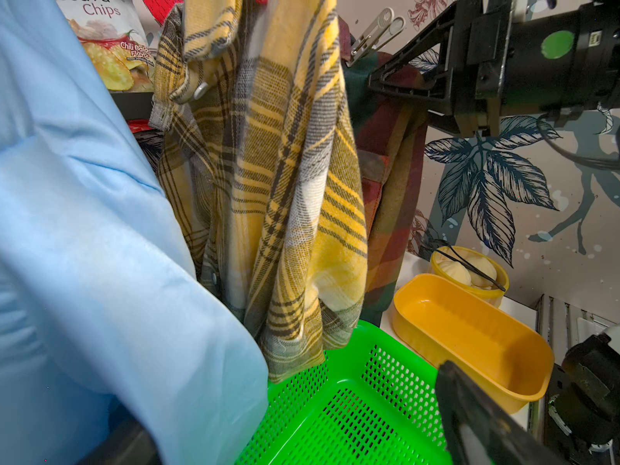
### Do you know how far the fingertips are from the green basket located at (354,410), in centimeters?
36.9 cm.

